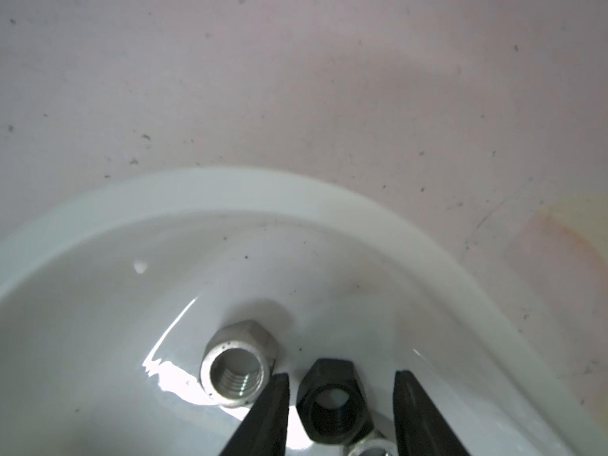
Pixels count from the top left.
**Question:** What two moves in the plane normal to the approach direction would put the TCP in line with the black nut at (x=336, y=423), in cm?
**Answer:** 0.1 cm left, 1.3 cm down

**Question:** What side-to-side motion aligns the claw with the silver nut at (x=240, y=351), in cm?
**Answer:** 3.7 cm left

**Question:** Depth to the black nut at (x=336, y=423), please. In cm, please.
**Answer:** approximately 9.8 cm

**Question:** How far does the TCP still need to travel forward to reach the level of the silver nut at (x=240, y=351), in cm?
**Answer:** approximately 0.7 cm

